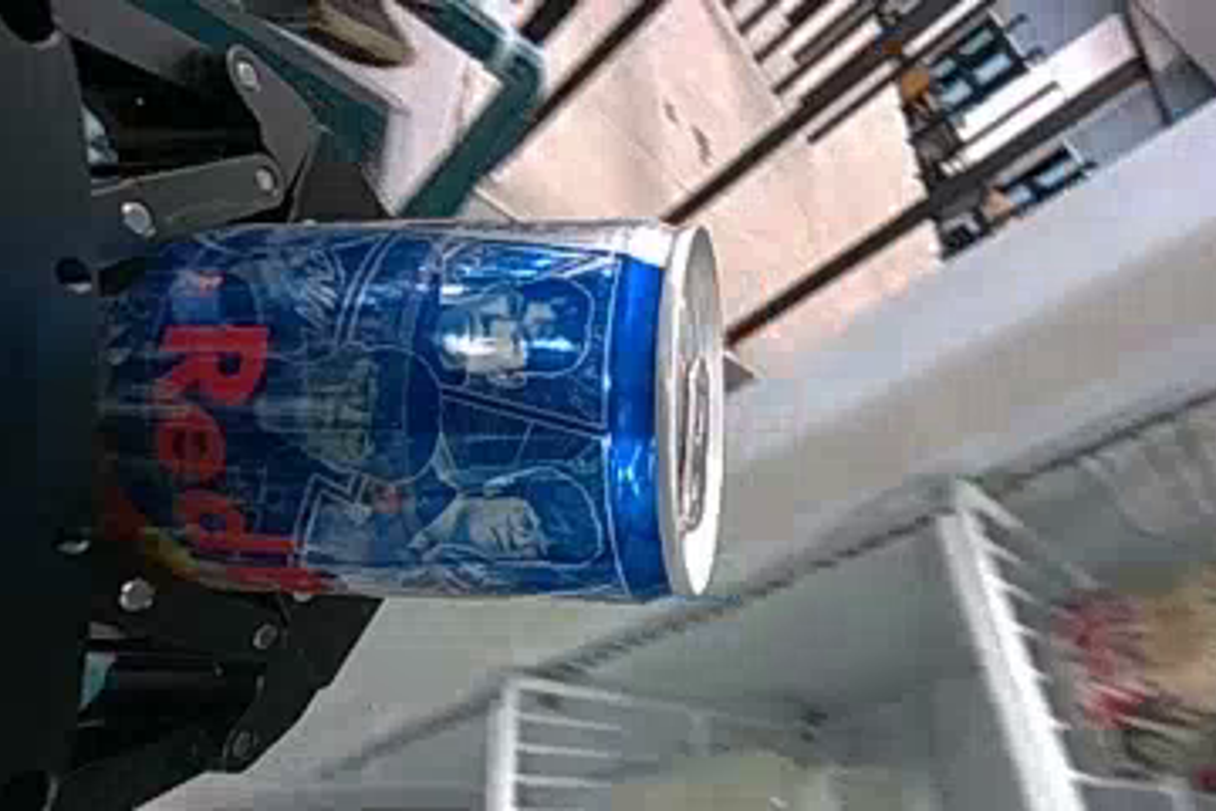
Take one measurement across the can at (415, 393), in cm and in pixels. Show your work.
Physical size ≈ 5.6 cm
Edges: (415, 221), (415, 593)
Size in the image = 593 - 221 = 372 px
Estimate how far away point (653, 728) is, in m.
0.49
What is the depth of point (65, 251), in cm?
7.7
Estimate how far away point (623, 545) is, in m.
0.10
